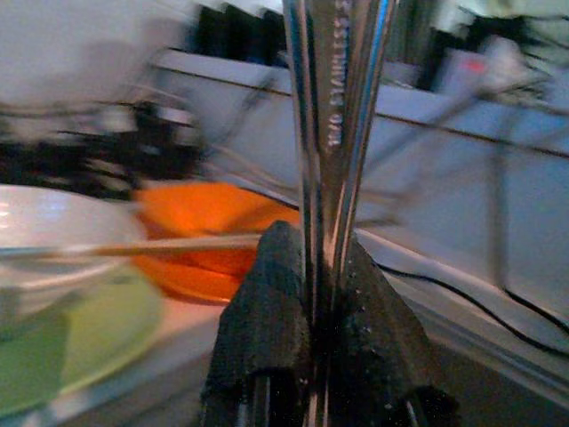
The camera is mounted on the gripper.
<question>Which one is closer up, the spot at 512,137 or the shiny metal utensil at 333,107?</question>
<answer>the shiny metal utensil at 333,107</answer>
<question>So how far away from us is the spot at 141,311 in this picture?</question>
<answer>11 in</answer>
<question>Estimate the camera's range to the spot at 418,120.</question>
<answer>17 in</answer>
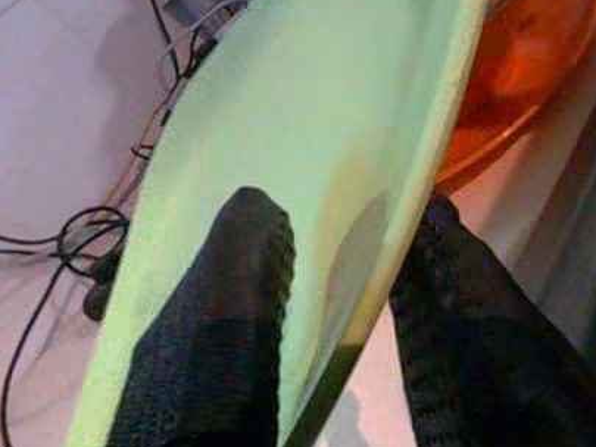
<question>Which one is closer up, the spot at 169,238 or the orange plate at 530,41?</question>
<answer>the spot at 169,238</answer>
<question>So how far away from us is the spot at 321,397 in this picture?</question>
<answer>3 in</answer>
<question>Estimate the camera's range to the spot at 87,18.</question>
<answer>30 in</answer>
